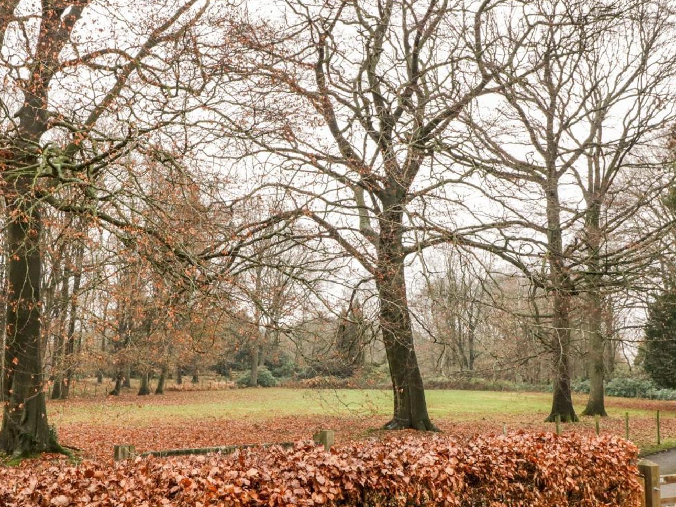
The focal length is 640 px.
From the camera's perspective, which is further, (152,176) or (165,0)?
(165,0)

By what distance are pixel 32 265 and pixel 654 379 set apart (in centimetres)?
3065

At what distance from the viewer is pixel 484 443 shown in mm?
5892

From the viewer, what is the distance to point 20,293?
11421 mm

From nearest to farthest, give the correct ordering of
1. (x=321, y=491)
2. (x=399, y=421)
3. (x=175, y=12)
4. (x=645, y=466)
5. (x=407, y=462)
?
1. (x=321, y=491)
2. (x=407, y=462)
3. (x=645, y=466)
4. (x=175, y=12)
5. (x=399, y=421)

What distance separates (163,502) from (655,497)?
21.9 feet

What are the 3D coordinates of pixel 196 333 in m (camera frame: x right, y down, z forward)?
(-2.61, 1.47, 11.58)

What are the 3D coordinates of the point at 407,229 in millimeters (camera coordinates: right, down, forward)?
(1381, -479, 13195)

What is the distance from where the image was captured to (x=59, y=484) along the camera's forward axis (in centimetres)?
352

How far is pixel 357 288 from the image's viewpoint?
38.7 ft

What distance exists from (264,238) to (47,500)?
286 inches

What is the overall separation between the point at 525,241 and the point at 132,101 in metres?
8.12

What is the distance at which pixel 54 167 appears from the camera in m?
8.02

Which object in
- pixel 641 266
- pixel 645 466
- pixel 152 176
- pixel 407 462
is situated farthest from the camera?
pixel 641 266

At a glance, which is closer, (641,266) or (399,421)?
(641,266)

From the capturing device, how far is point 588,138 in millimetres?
23757

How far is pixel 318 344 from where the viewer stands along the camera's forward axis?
15351 mm

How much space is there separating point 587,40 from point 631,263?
622 centimetres

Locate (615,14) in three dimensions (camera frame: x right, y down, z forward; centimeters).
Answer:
(658, -571, 1589)

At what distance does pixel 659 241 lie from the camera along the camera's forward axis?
19081mm

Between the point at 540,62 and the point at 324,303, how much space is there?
9.59m

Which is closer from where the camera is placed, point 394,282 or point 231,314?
point 231,314

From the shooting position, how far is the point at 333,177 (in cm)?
1116
